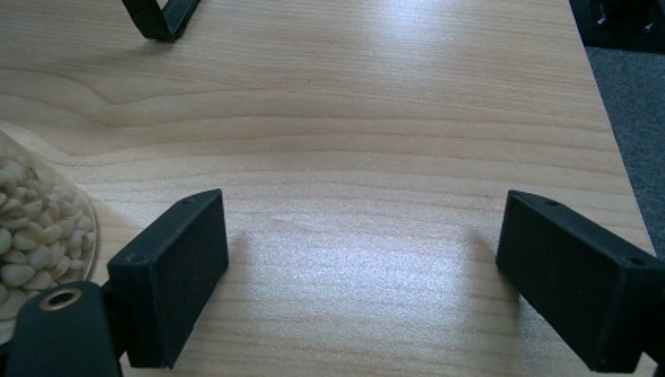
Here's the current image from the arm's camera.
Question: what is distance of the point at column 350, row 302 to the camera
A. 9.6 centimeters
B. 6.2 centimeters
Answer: A

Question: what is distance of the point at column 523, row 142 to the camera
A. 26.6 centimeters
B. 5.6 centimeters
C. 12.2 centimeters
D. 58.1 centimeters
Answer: C

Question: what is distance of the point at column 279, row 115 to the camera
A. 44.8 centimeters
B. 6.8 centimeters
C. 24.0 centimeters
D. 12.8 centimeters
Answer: D

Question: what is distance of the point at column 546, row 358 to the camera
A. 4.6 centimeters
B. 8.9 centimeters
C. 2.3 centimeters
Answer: B

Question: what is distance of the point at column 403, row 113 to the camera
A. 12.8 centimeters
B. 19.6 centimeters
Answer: A

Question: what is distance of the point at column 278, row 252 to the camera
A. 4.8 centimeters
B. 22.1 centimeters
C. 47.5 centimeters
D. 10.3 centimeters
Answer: D

